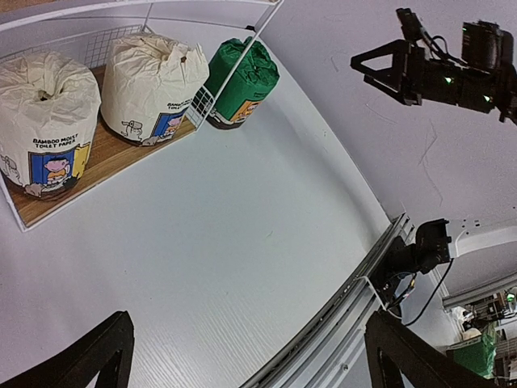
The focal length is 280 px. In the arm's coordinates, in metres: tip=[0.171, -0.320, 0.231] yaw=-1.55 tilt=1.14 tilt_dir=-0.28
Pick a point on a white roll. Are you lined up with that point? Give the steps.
White roll: at (49, 92)
Where the gripper would land if lowered straight down: (134, 338)
Offset right in the image ≈ -0.158 m
Offset up in the image ≈ 0.182 m
Image right, in the arm's axes = (cos(yaw), sin(yaw)) = (cos(-1.55), sin(-1.55)) = (0.021, -1.000)
Image up, in the arm's axes = (-sin(yaw), cos(yaw)) = (1.000, 0.021)
Move = offset right × image right + offset up × image up = -0.158 × (0.021, -1.000) + 0.182 × (1.000, 0.021) = (0.179, 0.162) m
Goal = tip + move = (0.171, -0.320) + (0.179, 0.162) = (0.350, -0.158) m
Length of the move = √(0.179² + 0.162²) = 0.241 m
Lined up (within 0.02 m)? 0.241 ≥ 0.02, so no
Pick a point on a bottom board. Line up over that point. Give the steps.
Bottom board: at (111, 155)
Where the gripper would land if lowered straight down: (134, 338)
Offset right in the image ≈ -0.077 m
Offset up in the image ≈ 0.211 m
Image right, in the arm's axes = (cos(yaw), sin(yaw)) = (cos(-1.55), sin(-1.55)) = (0.021, -1.000)
Image up, in the arm's axes = (-sin(yaw), cos(yaw)) = (1.000, 0.021)
Move = offset right × image right + offset up × image up = -0.077 × (0.021, -1.000) + 0.211 × (1.000, 0.021) = (0.209, 0.081) m
Goal = tip + move = (0.171, -0.320) + (0.209, 0.081) = (0.380, -0.239) m
Length of the move = √(0.209² + 0.081²) = 0.224 m
Lined up before the move (within 0.02 m)? 0.224 ≥ 0.02, so no
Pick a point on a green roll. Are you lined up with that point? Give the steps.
Green roll: at (255, 77)
Where the gripper would land if lowered straight down: (134, 338)
Offset right in the image ≈ 0.076 m
Offset up in the image ≈ 0.369 m
Image right, in the arm's axes = (cos(yaw), sin(yaw)) = (cos(-1.55), sin(-1.55)) = (0.021, -1.000)
Image up, in the arm's axes = (-sin(yaw), cos(yaw)) = (1.000, 0.021)
Move = offset right × image right + offset up × image up = 0.076 × (0.021, -1.000) + 0.369 × (1.000, 0.021) = (0.371, -0.068) m
Goal = tip + move = (0.171, -0.320) + (0.371, -0.068) = (0.542, -0.388) m
Length of the move = √(0.371² + (-0.068)²) = 0.377 m
Lined up (within 0.02 m)? 0.377 ≥ 0.02, so no
